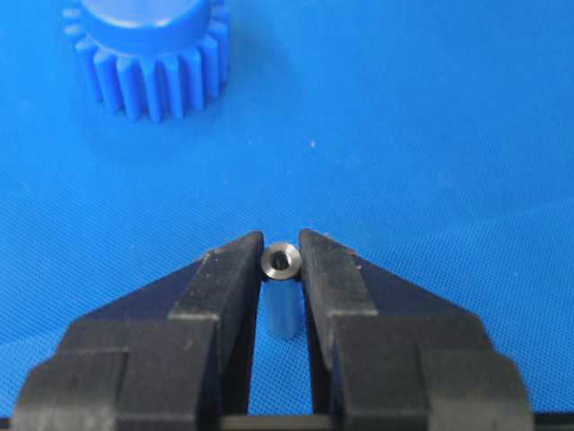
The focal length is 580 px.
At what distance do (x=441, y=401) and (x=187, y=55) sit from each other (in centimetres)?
18.6

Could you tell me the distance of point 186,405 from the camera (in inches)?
3.07

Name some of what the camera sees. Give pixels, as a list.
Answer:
- shaft [281, 262]

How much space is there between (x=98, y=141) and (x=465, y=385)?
210mm

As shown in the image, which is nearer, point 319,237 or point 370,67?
point 319,237

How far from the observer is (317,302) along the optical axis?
0.114 metres

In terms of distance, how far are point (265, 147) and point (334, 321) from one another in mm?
165

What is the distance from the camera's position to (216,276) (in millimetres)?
118

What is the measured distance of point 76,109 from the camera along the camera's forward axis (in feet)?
0.852

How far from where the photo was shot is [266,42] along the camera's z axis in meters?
0.284

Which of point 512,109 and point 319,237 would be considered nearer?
point 319,237

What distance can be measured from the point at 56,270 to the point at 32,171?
0.050 metres

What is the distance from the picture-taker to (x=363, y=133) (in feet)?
0.845

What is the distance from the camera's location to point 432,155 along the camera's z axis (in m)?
0.252

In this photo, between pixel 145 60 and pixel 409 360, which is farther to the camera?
pixel 145 60

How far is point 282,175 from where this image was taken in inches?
9.64

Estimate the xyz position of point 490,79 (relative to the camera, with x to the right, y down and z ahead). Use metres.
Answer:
(0.098, -0.068, 0.276)

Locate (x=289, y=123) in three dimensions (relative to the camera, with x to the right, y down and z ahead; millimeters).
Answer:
(3, -45, 259)
